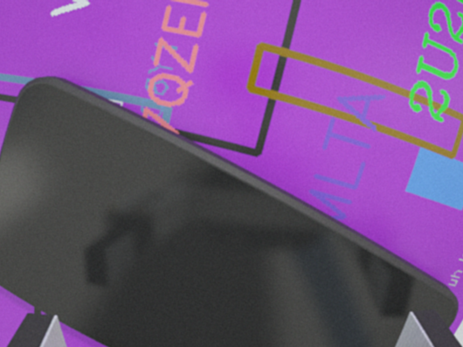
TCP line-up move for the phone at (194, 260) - 1.2 cm to the left, 1.5 cm up
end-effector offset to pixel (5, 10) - 7.2 cm to the left, 8.9 cm up, 4.0 cm forward
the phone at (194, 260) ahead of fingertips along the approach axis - 1.7 cm
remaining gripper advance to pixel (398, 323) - 0.8 cm
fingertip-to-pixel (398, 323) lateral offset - 5.4 cm to the right
